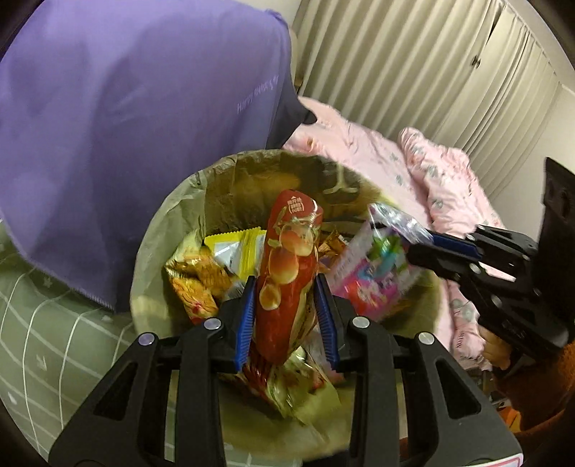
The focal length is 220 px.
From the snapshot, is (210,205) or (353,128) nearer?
(210,205)

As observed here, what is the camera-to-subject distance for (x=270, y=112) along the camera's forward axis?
21.26 inches

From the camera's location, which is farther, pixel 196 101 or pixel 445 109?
pixel 445 109

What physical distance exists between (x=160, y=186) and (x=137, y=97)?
11.3 centimetres

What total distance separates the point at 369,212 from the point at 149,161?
0.717 feet

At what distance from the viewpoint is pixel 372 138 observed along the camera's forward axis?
1286mm

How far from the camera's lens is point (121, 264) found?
0.626 ft

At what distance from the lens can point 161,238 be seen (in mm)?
121

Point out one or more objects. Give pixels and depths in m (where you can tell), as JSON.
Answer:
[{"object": "green checked sheet", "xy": [54, 330]}, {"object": "ribbed cream wall panel", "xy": [413, 64], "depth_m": 1.141}, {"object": "trash bin", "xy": [169, 230], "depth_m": 0.128}, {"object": "red snack packet", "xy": [288, 266], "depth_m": 0.105}]

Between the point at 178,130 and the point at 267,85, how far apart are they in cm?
42.0

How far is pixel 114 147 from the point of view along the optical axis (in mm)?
141

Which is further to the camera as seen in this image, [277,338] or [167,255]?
[167,255]

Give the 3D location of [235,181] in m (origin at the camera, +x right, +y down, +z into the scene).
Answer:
(-0.040, -0.039, 0.172)

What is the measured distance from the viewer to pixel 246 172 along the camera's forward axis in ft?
0.565

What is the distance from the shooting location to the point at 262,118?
516 mm

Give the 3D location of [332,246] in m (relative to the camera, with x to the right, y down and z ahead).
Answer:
(0.043, 0.015, 0.197)

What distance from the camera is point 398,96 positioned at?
140.3 centimetres

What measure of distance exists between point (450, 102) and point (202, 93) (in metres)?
2.030
